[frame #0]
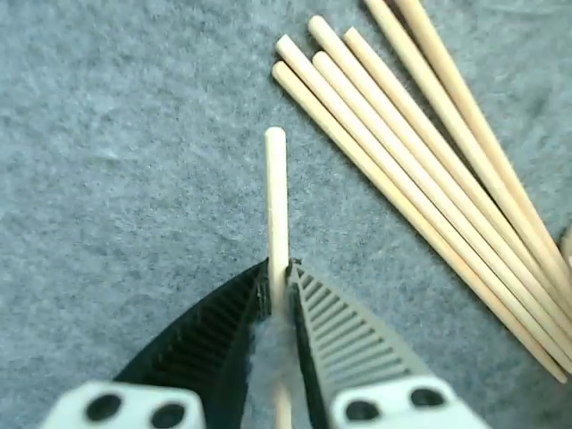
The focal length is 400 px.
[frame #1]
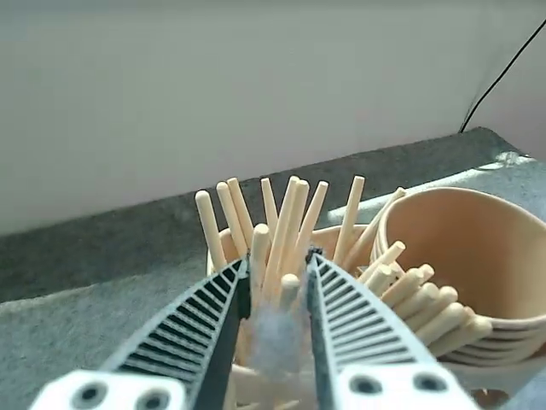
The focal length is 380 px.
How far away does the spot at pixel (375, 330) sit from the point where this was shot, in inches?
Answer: 3.5 inches
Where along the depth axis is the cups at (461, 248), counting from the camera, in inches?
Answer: 7.6 inches
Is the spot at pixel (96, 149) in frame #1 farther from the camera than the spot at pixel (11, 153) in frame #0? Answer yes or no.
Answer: Yes
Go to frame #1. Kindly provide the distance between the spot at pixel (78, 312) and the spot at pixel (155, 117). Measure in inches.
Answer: 7.8 inches
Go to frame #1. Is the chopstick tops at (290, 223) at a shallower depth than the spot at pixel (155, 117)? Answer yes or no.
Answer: Yes
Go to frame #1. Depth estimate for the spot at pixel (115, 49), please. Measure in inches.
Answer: 13.4 inches
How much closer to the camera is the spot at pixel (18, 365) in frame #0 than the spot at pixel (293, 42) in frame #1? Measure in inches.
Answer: 9.3 inches
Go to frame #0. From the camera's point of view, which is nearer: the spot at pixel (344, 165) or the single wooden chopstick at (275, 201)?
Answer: The single wooden chopstick at (275, 201)
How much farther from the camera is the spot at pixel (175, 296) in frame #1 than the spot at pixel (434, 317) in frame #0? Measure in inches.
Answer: 7.0 inches
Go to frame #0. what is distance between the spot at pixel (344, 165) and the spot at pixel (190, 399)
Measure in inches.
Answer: 4.0 inches
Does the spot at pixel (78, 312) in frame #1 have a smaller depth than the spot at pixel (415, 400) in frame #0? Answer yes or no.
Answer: No
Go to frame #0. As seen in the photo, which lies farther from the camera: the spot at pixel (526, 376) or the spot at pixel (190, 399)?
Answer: The spot at pixel (526, 376)
